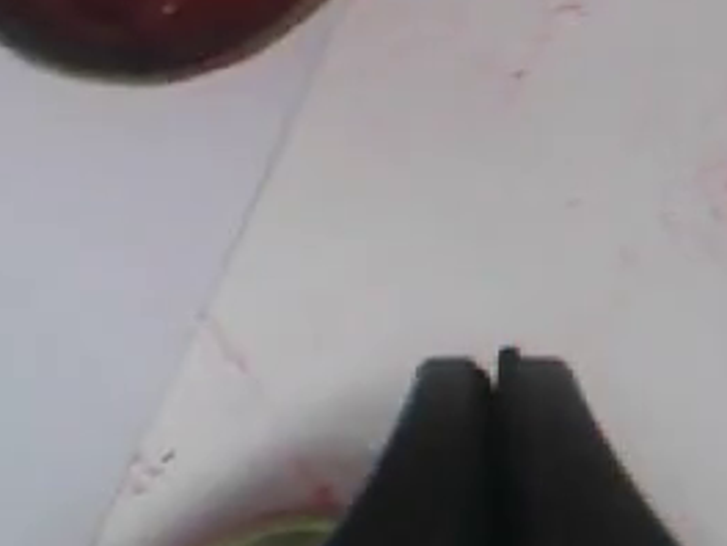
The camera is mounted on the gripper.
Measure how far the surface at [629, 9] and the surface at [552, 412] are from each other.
Approximately 76 mm

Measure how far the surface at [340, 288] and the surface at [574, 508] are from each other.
Approximately 82 mm

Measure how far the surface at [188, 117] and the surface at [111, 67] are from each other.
Approximately 21 mm

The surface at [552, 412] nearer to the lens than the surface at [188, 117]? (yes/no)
Yes

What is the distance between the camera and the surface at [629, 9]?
Approximately 163 mm

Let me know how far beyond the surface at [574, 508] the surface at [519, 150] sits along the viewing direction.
Approximately 76 mm

